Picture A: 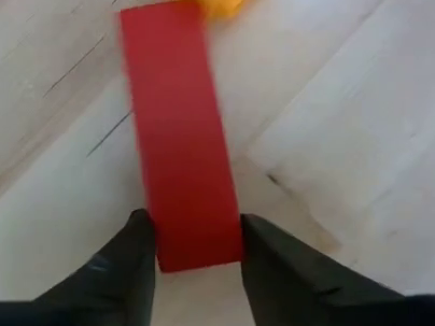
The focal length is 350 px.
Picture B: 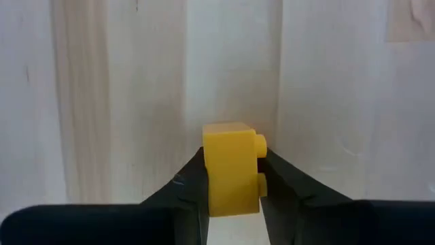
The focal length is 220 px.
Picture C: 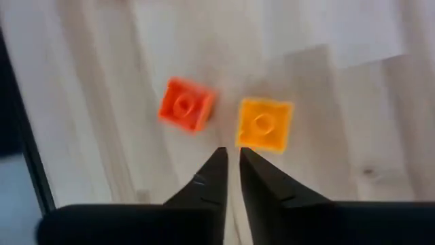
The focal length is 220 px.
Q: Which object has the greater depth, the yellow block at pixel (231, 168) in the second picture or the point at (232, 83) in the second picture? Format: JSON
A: {"estimate": "point at (232, 83) in the second picture"}
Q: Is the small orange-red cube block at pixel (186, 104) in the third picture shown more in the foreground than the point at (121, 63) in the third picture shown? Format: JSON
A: {"estimate": true}
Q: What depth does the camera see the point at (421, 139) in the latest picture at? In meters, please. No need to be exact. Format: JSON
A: {"estimate_m": 0.15}
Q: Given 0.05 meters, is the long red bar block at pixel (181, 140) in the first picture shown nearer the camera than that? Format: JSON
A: {"estimate": false}
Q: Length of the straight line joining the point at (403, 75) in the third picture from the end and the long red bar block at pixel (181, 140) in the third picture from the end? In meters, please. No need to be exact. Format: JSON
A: {"estimate_m": 0.07}
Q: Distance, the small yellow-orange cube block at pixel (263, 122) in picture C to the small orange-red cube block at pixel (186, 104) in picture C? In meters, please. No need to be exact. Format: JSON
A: {"estimate_m": 0.05}
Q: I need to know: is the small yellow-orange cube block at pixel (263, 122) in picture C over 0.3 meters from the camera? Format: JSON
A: {"estimate": false}
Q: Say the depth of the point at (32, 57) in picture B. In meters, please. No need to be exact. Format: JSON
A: {"estimate_m": 0.12}
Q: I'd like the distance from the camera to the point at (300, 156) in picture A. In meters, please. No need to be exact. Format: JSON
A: {"estimate_m": 0.11}
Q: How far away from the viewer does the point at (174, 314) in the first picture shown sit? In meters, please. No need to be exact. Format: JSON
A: {"estimate_m": 0.10}
